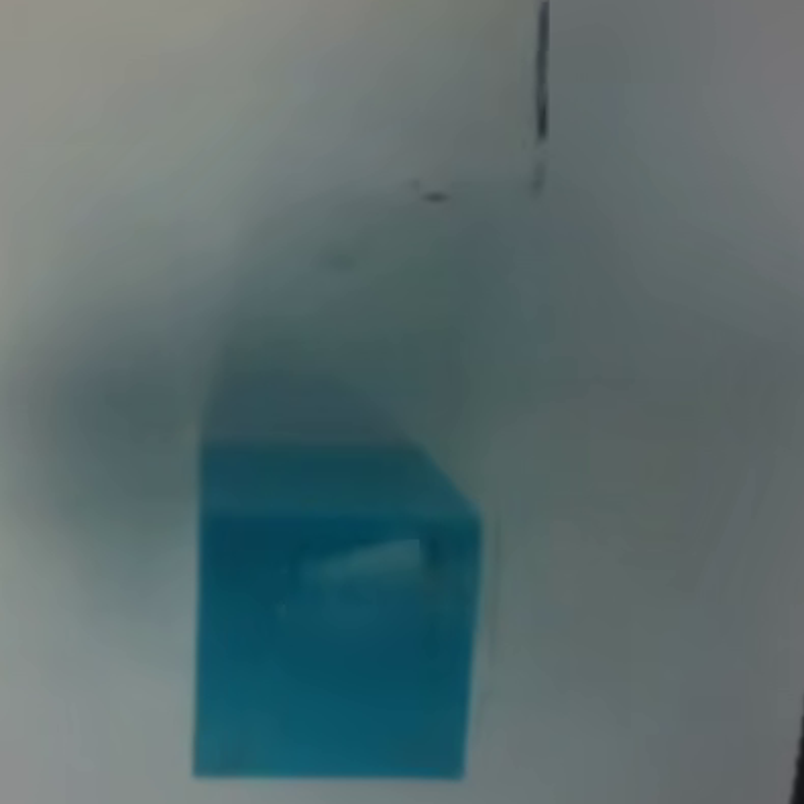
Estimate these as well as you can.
depth of the cyan-blue cube: 17.2 cm.
the cyan-blue cube_width: 3.9 cm.
